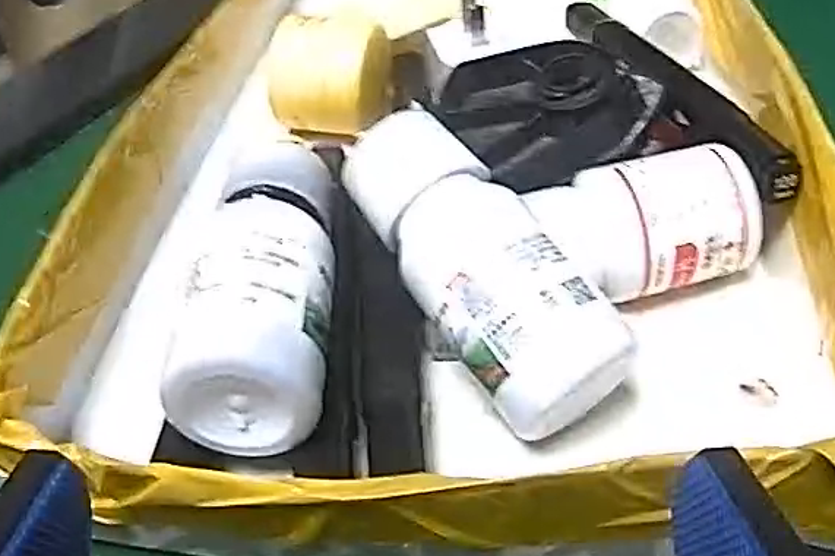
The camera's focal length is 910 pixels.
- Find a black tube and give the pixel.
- [695, 104]
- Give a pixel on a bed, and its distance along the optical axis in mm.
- not found
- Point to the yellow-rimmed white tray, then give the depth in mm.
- [423, 512], 143 mm
